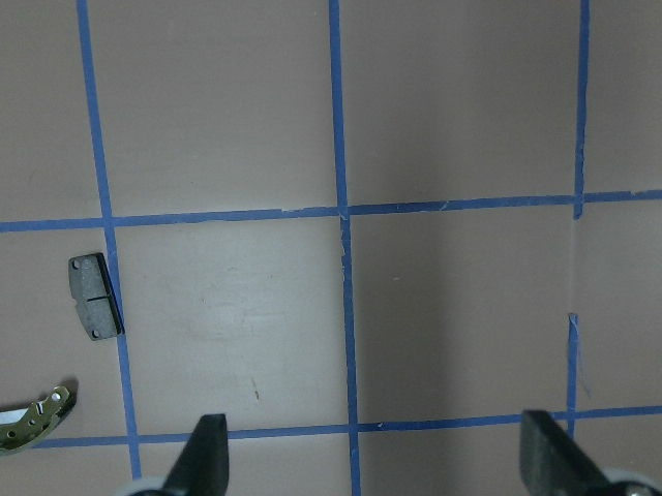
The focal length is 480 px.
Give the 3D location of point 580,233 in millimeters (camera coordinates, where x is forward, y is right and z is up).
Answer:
(497, 256, 18)

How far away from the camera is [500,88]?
18.61 inches

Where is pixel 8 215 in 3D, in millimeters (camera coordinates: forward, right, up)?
(482, -327, 35)

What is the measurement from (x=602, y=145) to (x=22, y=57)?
577 millimetres

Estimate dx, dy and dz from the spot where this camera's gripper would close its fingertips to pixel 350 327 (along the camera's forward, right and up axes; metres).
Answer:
(0.347, 0.005, -0.024)

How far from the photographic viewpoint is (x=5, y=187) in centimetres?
47.7

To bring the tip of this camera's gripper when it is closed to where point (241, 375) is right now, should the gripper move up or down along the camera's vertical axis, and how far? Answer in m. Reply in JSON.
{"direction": "down", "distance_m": 0.077}

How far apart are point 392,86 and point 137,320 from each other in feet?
1.161

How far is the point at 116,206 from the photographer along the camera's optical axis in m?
0.483

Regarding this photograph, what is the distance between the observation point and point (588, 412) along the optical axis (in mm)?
528

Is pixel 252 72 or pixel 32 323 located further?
pixel 32 323

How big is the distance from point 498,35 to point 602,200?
0.650 ft

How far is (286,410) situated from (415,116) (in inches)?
13.29

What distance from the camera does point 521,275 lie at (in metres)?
0.503

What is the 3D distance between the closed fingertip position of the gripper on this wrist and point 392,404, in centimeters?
38.1

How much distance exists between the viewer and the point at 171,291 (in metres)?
0.497

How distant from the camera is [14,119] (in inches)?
18.40

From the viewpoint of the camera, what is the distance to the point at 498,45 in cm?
46.6

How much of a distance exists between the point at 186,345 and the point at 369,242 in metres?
0.221

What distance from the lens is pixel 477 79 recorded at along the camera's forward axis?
0.471 metres

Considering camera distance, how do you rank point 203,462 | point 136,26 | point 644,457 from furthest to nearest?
point 644,457, point 136,26, point 203,462

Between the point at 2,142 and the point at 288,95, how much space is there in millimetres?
285

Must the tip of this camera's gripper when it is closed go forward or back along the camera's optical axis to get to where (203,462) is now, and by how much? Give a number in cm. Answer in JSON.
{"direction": "back", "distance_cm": 4.1}

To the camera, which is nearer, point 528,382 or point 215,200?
point 215,200

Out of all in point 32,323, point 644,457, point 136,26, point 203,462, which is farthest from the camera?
point 644,457

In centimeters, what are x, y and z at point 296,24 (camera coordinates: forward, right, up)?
(45.9, -3.6, 21.6)

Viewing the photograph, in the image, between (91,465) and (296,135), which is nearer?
(296,135)
